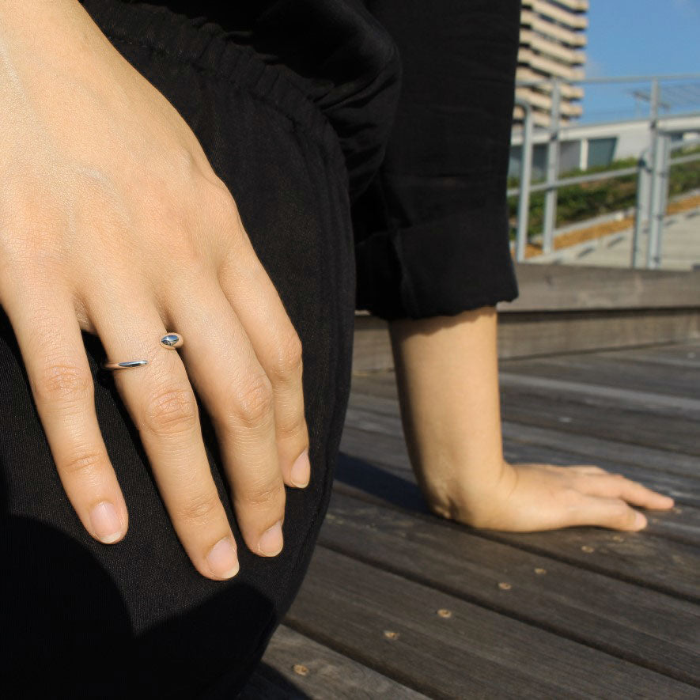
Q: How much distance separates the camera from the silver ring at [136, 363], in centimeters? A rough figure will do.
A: 31 cm.
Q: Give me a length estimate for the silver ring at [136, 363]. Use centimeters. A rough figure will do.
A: 2 cm.
